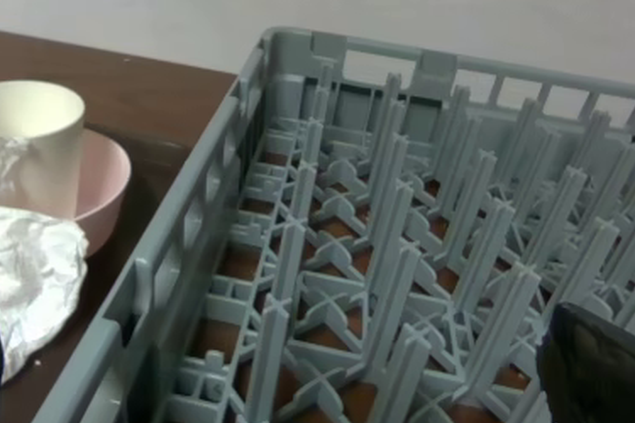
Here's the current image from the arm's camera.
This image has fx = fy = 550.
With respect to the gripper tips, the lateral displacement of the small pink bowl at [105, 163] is 10.8 cm left.
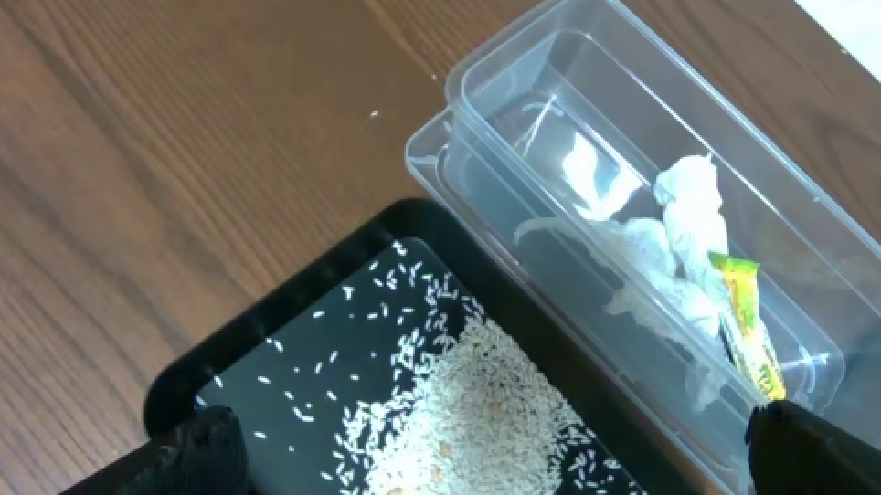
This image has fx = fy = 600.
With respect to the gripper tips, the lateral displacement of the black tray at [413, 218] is 5.1 cm left.
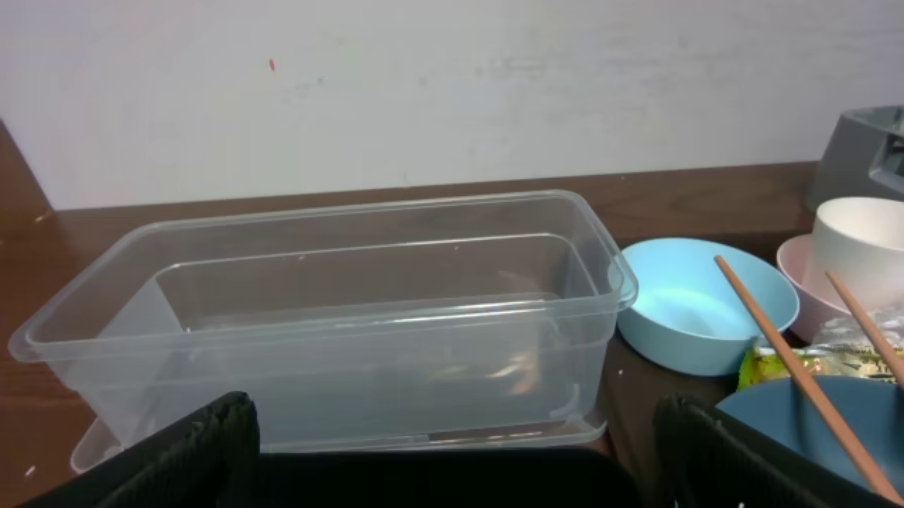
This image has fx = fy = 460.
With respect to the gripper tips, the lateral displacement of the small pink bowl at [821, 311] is 23.9 cm right.
